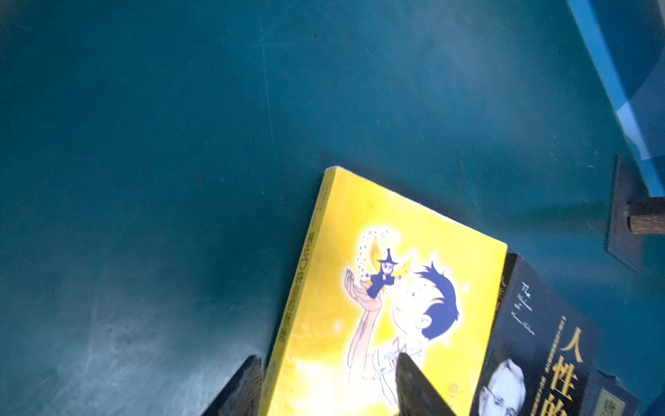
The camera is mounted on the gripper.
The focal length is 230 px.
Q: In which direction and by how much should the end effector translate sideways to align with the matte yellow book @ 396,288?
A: Right: 1.7in
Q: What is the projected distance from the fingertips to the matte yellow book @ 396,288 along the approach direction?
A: 2.0in
